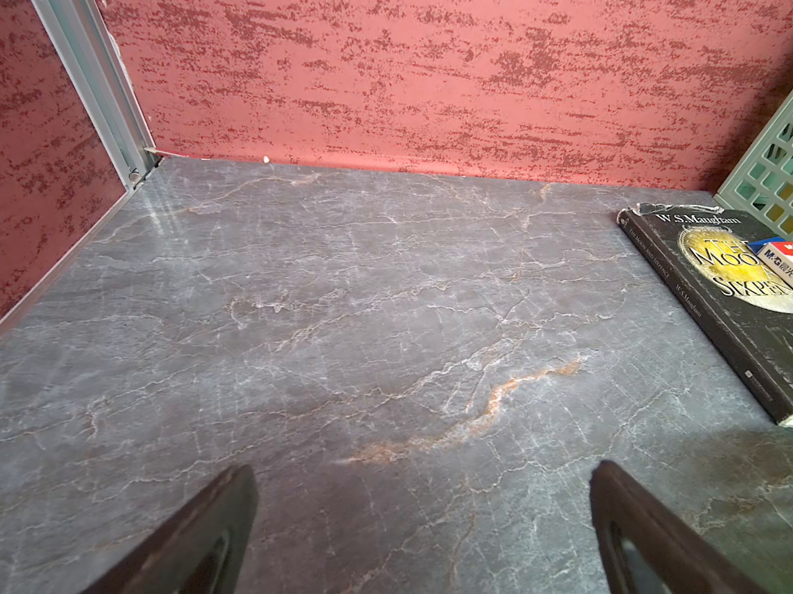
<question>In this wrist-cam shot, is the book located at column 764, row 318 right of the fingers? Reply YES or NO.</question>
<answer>YES</answer>
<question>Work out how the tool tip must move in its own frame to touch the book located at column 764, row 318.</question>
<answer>271 millimetres to the right / 59 millimetres down / 169 millimetres forward</answer>
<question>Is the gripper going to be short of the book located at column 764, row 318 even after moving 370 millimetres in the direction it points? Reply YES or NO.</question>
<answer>NO</answer>
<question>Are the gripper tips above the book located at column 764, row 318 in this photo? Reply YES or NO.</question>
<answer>NO</answer>
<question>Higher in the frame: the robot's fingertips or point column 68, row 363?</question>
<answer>point column 68, row 363</answer>
